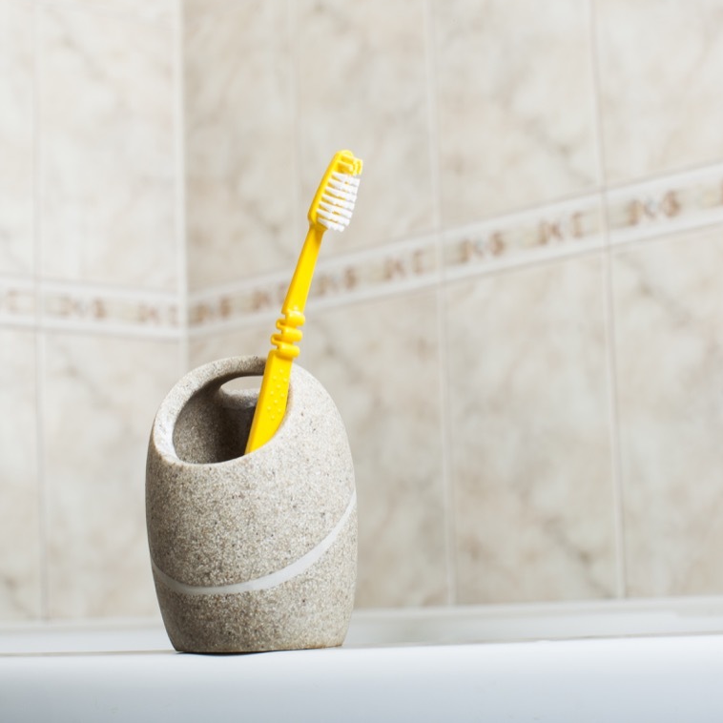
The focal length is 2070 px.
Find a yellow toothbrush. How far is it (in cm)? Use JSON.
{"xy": [297, 295], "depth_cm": 80.8}
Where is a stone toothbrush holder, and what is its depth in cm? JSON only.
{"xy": [251, 515], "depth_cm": 75.8}
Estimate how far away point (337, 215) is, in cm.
81.2
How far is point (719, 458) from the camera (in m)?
1.200
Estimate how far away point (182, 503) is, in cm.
76.4
